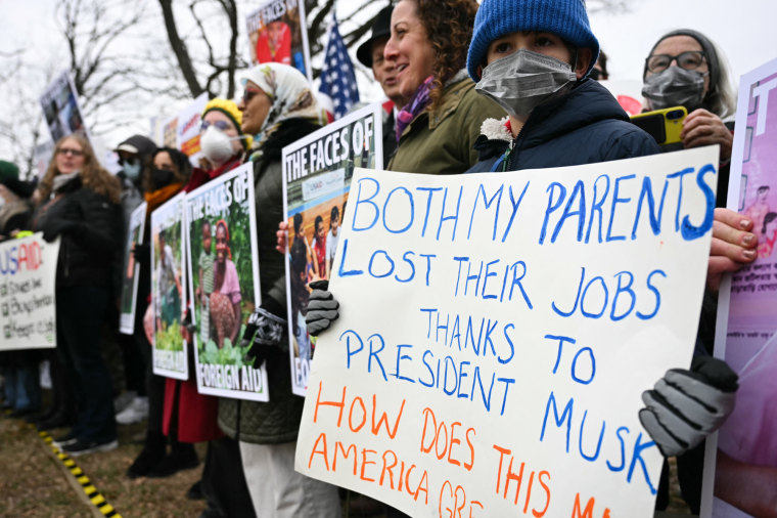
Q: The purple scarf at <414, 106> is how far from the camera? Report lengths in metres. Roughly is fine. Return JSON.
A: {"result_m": 1.84}
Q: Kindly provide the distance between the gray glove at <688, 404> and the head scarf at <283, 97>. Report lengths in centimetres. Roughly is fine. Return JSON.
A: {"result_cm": 142}
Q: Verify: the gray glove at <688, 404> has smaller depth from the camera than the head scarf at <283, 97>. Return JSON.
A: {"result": true}
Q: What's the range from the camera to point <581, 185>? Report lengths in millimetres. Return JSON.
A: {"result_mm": 1256}
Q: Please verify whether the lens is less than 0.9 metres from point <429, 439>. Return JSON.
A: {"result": false}
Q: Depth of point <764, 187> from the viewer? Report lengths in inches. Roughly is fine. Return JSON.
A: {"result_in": 46}
